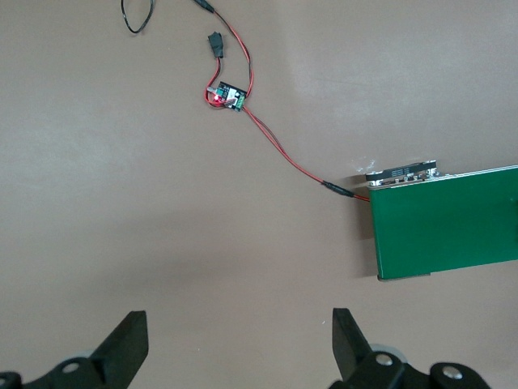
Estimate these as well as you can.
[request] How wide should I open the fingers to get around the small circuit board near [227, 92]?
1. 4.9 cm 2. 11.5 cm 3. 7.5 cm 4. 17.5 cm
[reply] 1
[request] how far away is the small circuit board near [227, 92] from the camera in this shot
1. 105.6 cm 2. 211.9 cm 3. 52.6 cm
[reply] 3
